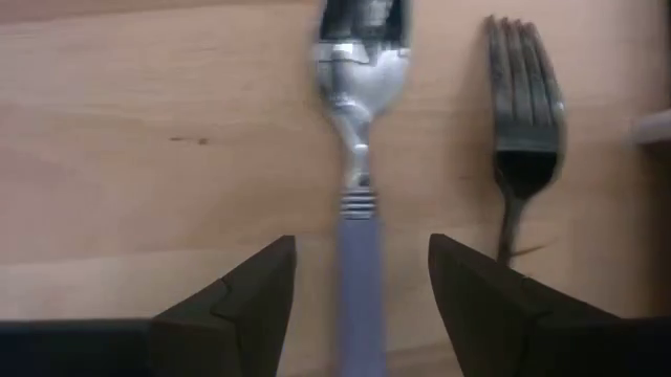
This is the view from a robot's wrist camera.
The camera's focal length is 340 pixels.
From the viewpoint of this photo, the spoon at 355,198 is 11.1 cm away.
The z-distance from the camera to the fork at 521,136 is 10.5 cm.
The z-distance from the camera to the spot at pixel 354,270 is 11.0 cm.
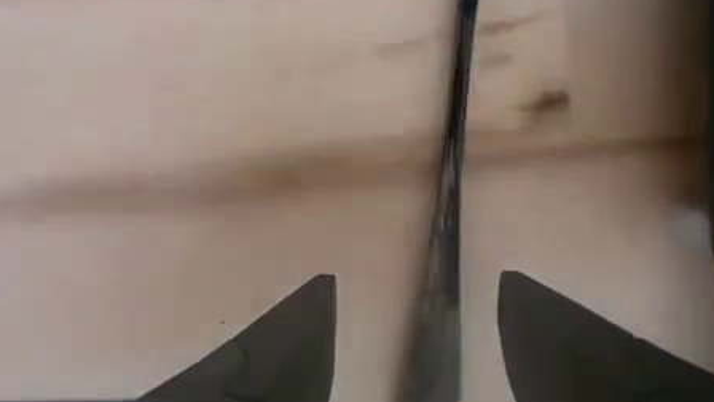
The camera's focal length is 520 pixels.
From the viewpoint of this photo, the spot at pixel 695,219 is 15.7 cm away.
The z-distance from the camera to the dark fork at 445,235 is 14.5 cm.
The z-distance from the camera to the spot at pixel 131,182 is 13.3 cm.
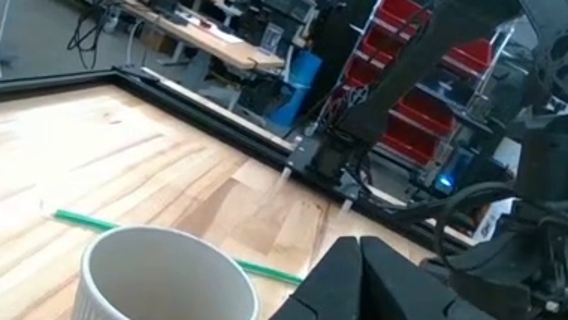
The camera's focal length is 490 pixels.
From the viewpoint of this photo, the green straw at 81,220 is 42.7 cm away.
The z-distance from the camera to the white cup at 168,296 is 26.2 cm.
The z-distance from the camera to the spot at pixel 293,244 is 56.5 cm.
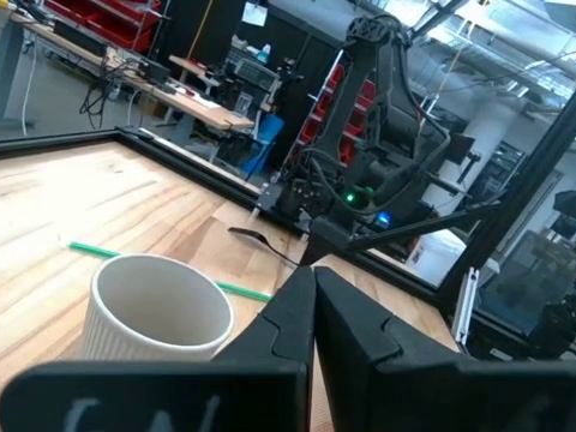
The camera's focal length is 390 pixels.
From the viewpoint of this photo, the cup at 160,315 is 25.8 cm away.
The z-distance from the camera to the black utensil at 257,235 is 66.1 cm.
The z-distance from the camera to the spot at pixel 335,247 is 52.7 cm.
